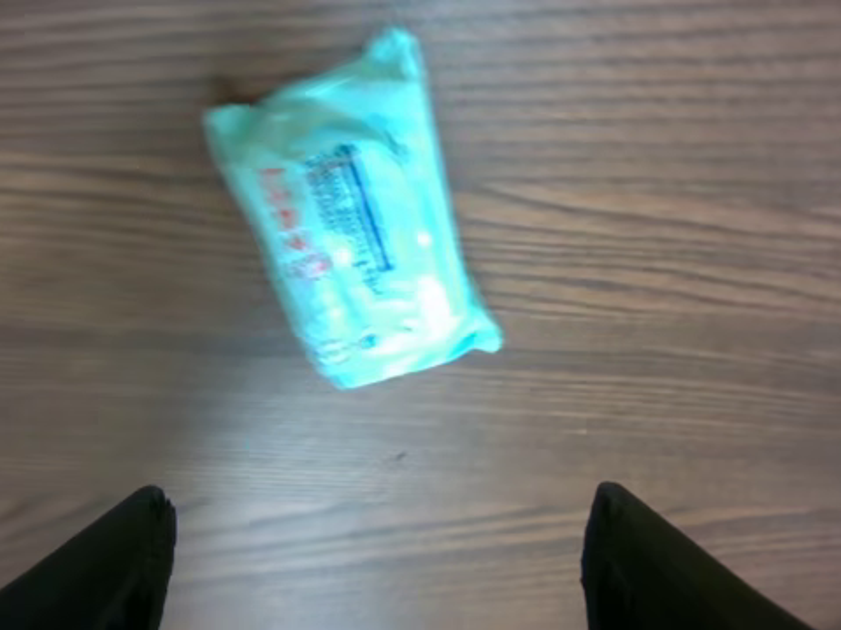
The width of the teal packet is 6.9 centimetres.
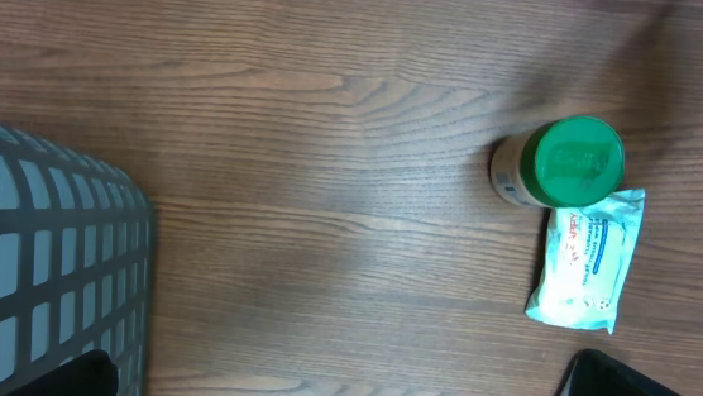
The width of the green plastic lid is 6.9 centimetres.
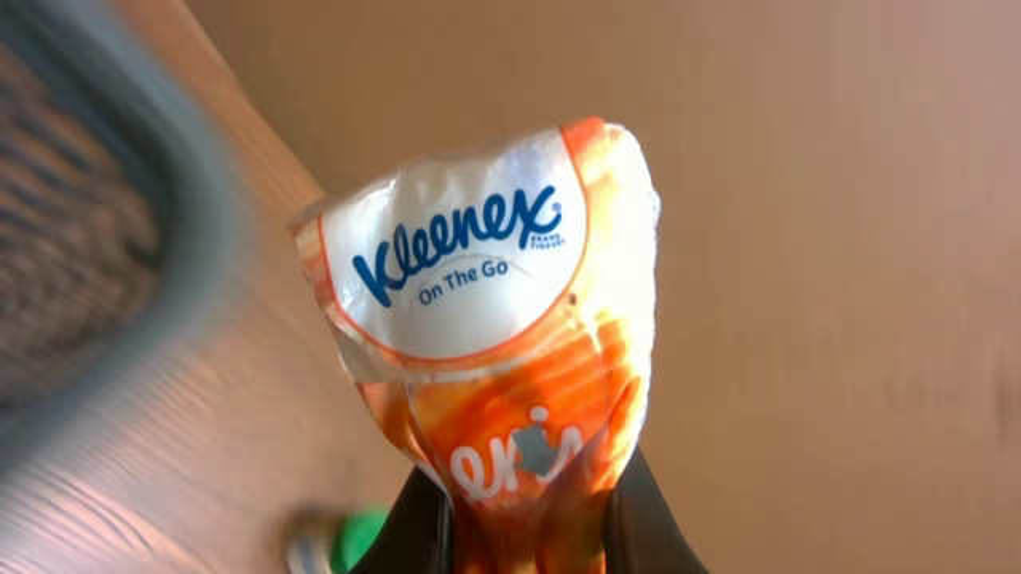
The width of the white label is 3.8 centimetres.
